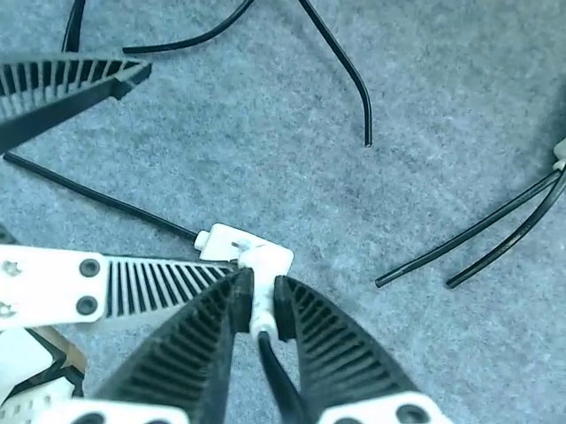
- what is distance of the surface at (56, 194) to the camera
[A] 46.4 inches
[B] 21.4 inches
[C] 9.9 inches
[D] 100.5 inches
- C
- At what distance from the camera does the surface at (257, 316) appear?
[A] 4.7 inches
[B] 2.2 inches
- A
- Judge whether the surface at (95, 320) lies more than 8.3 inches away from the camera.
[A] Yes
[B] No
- B
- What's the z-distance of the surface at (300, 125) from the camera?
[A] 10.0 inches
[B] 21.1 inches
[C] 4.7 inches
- A
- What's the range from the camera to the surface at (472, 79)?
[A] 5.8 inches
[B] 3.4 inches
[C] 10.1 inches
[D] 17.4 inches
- C
